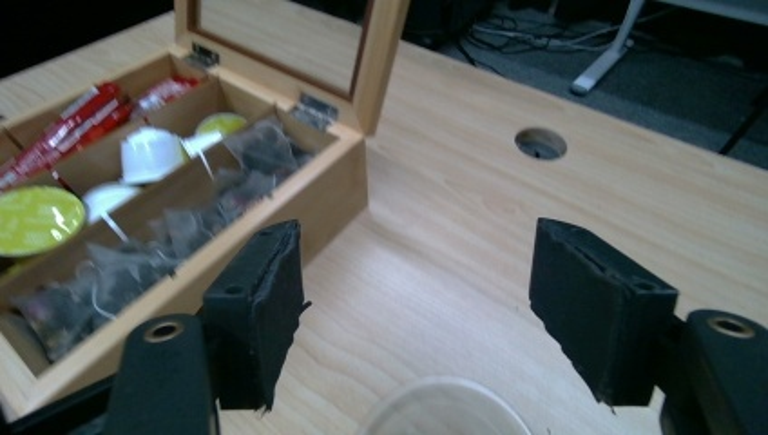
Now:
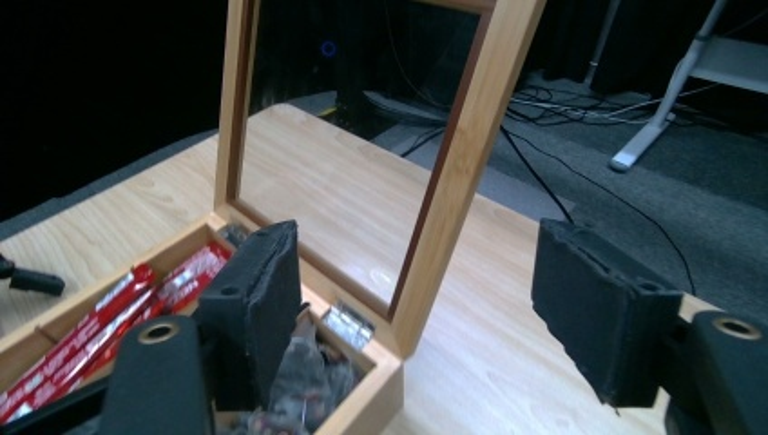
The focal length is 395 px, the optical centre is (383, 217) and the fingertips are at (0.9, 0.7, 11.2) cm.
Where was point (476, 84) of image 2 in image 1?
out of view
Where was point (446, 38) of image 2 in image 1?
out of view
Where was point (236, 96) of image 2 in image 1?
out of view
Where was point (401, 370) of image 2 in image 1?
[363, 143]
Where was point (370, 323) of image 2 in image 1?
[333, 107]
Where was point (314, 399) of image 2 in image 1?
[282, 173]
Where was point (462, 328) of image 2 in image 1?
[422, 151]
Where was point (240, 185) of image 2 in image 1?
[200, 16]
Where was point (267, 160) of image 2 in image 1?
out of view
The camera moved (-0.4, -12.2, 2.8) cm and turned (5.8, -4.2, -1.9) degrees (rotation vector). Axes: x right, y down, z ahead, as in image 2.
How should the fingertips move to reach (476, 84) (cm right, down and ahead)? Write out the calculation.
In image 1: out of view, so can't triangulate
Estimated depth ≈ 19.3 cm
Right of the camera = (x − centre x) × depth / focal length = (476 − 383) × 19.3 / 395 = 4.5 cm
Down from the camera = (y − centre y) × depth / focal length = (84 − 217) × 19.3 / 395 = -6.5 cm
From the fingertips = (right, down, depth) − fingertips = (4.5, -6.5, 19.3) − (0.9, 0.7, 11.2) = (3.6, -7.2, 8.1) cm
Would closing now pinch that exact spot? no
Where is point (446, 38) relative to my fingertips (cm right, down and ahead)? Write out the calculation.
In image 1: out of view, so can't triangulate
Estimated depth ≈ 21.8 cm
Right of the camera = (x − centre x) × depth / focal length = (446 − 383) × 21.8 / 395 = 3.5 cm
Down from the camera = (y − centre y) × depth / focal length = (38 − 217) × 21.8 / 395 = -9.9 cm
From the fingertips = (right, down, depth) − fingertips = (3.5, -9.9, 21.8) − (0.9, 0.7, 11.2) = (2.6, -10.6, 10.6) cm
Would closing now pinch that exact spot? no
